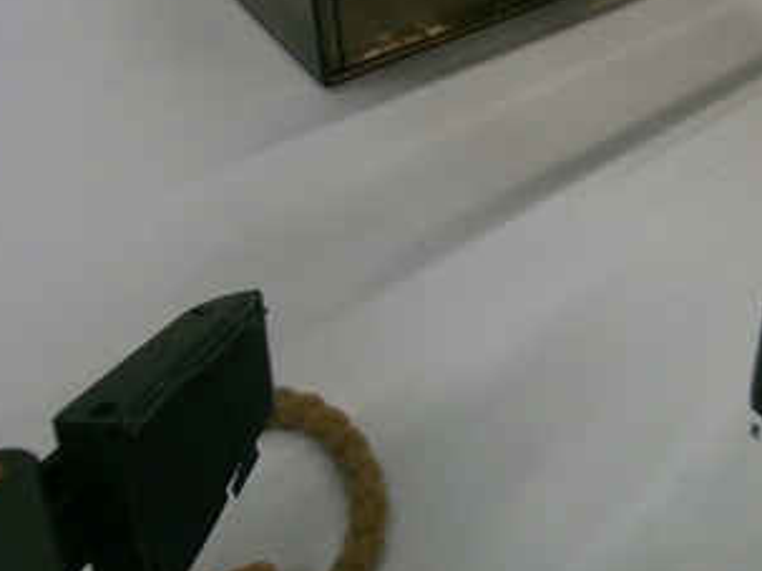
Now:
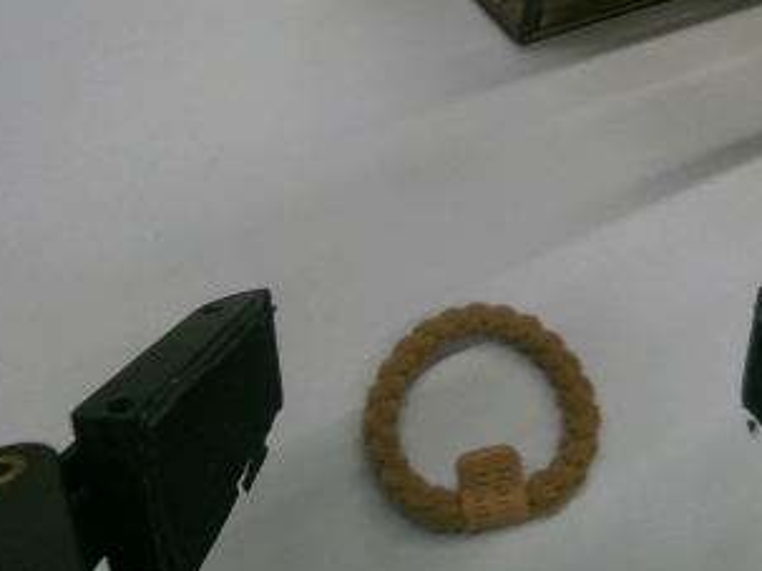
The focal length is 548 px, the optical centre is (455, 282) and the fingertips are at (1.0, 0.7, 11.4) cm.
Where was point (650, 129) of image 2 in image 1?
[466, 163]
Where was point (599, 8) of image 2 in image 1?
[410, 42]
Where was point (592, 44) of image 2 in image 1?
[405, 79]
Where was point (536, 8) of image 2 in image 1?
[333, 49]
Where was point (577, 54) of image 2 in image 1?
[388, 91]
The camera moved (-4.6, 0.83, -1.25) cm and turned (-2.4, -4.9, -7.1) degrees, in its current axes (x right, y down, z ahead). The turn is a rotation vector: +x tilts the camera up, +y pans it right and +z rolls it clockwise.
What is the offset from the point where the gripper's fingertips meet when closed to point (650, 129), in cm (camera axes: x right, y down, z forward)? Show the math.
In image 1: (466, 163)
Lens distortion: small
Without the rotation = (466, 163) rotated by (2.4, 4.9, 7.1) degrees = (530, 143)
Disparity in x = 530 - 650 = -120 px
Pixels from centre = 530 - 455 = 75 px
Depth = (focal length · move right - pixels from centre · move ahead) / disparity = (548 · (-4.6) - 75 · (-1.25)) / (-120) = (-2520.8 - (-93.75)) / (-120) = -2427.05 / (-120) = 20.2 cm
Right of the camera = (x - centre x) · depth / focal length = (650 - 455) · 20.2 / 548 = 7.2 cm
Down from the camera = (y - centre y) · depth / focal length = (129 - 282) · 20.2 / 548 = -5.6 cm
From the fingertips = (right, down, depth) - fingertips = (7.2, -5.6, 20.2) - (1.0, 0.7, 11.4) = (6.2, -6.3, 8.8) cm
Between the fingers? no
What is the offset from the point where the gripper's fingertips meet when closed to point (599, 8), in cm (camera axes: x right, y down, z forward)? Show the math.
In image 1: (410, 42)
Lens distortion: small
Without the rotation = (410, 42) rotated by (2.4, 4.9, 7.1) degrees = (488, 14)
Disparity in x = 488 - 599 = -111 px
Pixels from centre = 488 - 455 = 33 px
Depth = (focal length · move right - pixels from centre · move ahead) / disparity = (548 · (-4.6) - 33 · (-1.25)) / (-111) = (-2520.8 - (-41.25)) / (-111) = -2479.55 / (-111) = 22.3 cm
Right of the camera = (x - centre x) · depth / focal length = (599 - 455) · 22.3 / 548 = 5.9 cm
Down from the camera = (y - centre y) · depth / focal length = (8 - 282) · 22.3 / 548 = -11.2 cm
From the fingertips = (right, down, depth) - fingertips = (5.9, -11.2, 22.3) - (1.0, 0.7, 11.4) = (4.9, -11.9, 10.9) cm
Between the fingers? no
